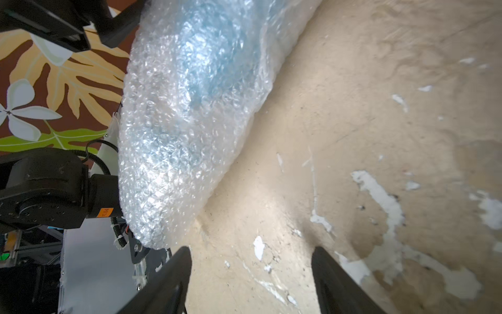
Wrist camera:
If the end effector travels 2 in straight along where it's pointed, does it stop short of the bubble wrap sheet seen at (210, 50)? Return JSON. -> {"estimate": true}
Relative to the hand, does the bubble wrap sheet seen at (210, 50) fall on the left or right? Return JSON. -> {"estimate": "left"}
